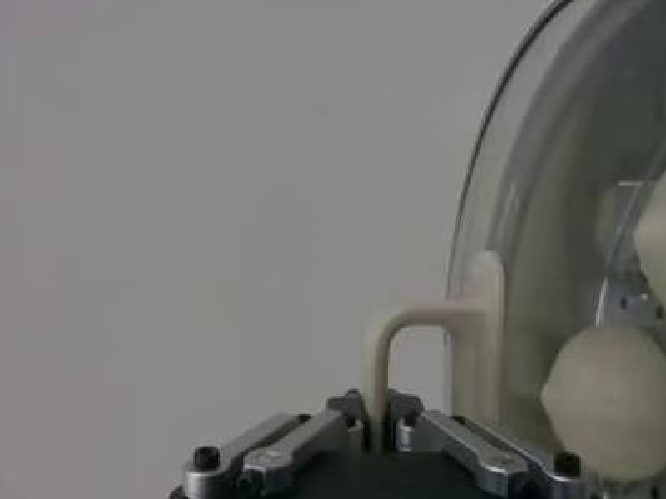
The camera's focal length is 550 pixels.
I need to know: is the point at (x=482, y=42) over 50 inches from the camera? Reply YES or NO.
NO

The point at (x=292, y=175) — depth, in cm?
52.5 centimeters, roughly.

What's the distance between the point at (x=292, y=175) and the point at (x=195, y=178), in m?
0.091 meters or so.

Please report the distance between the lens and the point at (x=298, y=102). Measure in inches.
Approximately 20.6 inches.

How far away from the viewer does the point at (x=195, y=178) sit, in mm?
It's roughly 524 millimeters from the lens.

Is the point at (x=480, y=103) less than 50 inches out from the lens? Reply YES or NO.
YES

